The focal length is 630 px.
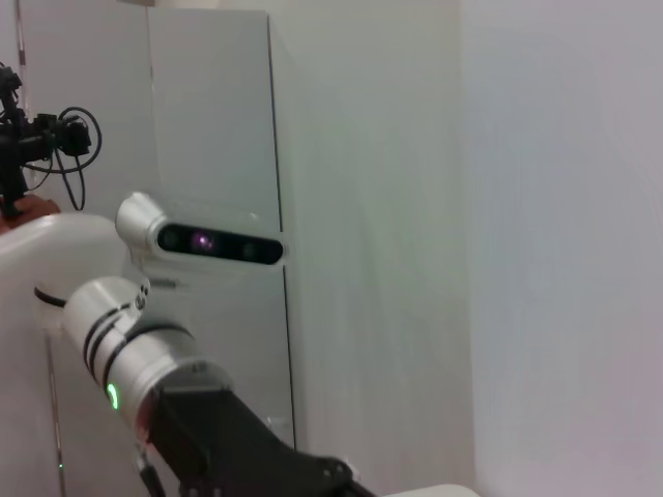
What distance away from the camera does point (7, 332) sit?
200.4 centimetres

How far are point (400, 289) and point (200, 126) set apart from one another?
1075 mm

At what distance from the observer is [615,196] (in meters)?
0.59

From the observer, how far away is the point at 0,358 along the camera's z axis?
6.568ft

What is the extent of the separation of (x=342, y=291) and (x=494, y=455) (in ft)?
3.00

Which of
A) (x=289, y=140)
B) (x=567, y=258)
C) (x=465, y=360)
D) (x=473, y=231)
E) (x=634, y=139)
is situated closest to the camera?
(x=634, y=139)

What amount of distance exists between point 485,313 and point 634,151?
0.993 ft

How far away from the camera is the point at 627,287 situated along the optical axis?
22.87 inches

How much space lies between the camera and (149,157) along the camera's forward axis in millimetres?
2075

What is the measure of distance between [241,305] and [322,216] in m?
0.56

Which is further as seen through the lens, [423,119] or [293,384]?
[293,384]

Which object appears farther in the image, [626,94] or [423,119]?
[423,119]

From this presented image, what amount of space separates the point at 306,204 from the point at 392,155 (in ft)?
1.96

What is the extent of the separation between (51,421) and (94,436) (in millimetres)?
144

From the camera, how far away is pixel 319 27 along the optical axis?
1711 mm

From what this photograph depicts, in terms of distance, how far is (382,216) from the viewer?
142.7 cm

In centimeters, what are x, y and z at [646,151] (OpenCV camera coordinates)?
(26.7, -8.5, 54.9)

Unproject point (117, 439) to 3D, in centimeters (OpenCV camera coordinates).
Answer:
(-73.5, 63.2, 210.6)

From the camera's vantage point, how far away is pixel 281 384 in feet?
7.32

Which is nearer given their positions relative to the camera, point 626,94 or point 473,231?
point 626,94

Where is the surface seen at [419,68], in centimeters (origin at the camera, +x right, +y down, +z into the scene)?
(15.9, -35.8, 124.4)

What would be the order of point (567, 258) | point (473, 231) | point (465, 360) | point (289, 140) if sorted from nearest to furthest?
point (567, 258)
point (473, 231)
point (465, 360)
point (289, 140)

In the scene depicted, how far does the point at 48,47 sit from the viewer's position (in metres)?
1.97
